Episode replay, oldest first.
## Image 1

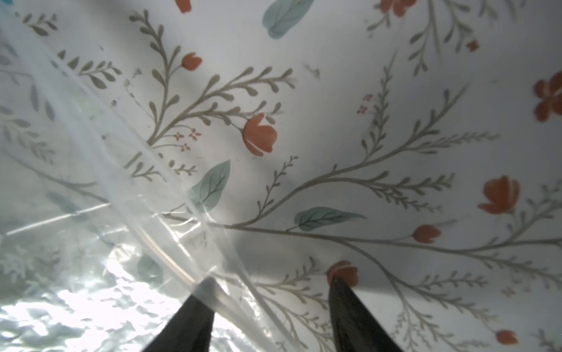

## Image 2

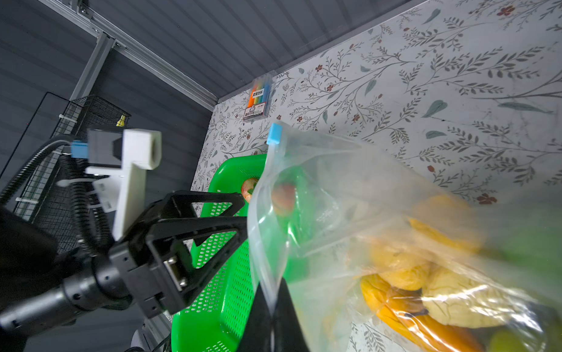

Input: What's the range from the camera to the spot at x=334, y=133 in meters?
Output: 0.408 meters
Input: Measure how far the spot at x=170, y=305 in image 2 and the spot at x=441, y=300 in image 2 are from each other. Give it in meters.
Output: 0.241 meters
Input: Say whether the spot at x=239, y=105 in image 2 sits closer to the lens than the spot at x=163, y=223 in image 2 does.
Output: no
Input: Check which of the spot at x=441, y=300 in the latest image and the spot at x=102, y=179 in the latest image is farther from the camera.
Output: the spot at x=441, y=300 in the latest image
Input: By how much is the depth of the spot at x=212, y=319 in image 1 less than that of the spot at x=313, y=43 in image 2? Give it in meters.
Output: 0.446 meters
